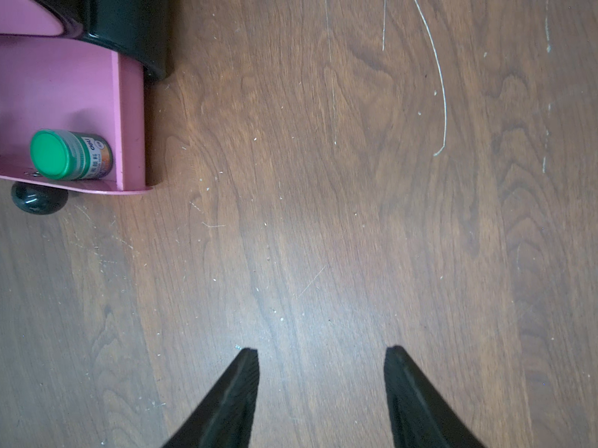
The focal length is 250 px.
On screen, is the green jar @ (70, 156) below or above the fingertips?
above
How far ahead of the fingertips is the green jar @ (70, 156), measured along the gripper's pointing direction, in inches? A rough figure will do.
4
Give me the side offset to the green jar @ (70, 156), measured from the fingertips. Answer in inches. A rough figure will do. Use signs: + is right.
-7
